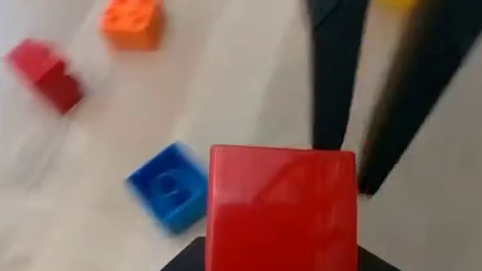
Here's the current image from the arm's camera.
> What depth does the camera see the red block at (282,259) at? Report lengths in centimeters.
8.1 cm
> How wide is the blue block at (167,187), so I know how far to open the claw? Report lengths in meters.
0.031 m
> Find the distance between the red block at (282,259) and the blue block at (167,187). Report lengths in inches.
4.7 in
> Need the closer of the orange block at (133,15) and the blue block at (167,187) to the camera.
the blue block
